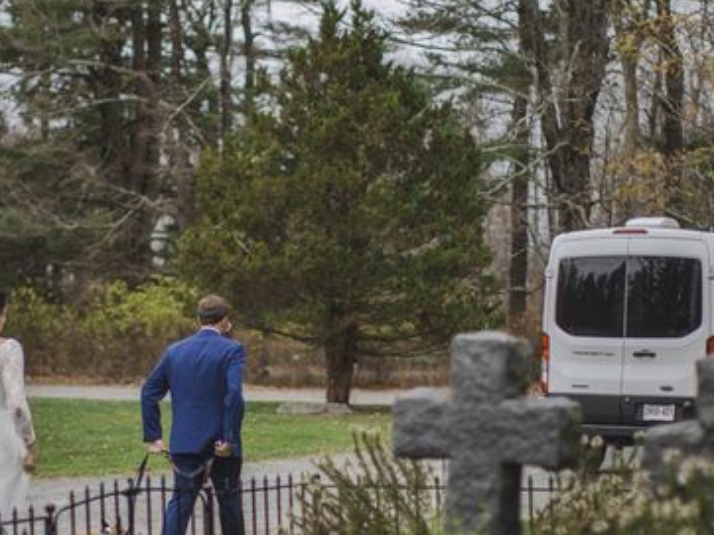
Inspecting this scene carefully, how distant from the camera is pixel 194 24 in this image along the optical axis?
36990 mm

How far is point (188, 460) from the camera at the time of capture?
409 inches

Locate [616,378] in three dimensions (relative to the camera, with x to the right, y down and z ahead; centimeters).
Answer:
(270, 115, 1637)

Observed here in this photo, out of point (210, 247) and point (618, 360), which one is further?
point (210, 247)

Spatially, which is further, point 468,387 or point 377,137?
point 377,137

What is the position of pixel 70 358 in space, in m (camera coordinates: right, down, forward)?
(-6.73, 2.13, 36.21)

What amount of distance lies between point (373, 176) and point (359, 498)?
1799cm

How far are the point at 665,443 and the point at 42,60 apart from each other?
32391 millimetres

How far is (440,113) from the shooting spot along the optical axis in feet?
87.2

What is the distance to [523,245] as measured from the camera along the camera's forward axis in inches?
1497

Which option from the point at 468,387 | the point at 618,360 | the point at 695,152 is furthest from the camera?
the point at 695,152

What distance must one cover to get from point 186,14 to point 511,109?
27.0ft

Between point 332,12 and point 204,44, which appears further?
point 204,44

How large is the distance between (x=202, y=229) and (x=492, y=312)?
522 cm

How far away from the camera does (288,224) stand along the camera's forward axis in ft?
86.3

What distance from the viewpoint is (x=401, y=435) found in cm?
691

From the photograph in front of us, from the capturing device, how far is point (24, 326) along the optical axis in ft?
121

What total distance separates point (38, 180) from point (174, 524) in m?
30.7

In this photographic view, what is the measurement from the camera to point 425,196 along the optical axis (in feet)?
86.4

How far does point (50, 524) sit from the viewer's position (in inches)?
292

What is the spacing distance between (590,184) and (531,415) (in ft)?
81.7

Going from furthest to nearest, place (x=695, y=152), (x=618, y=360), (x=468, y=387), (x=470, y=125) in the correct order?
(x=470, y=125), (x=695, y=152), (x=618, y=360), (x=468, y=387)

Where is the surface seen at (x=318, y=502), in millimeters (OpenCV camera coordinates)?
(-221, 1353, 8949)
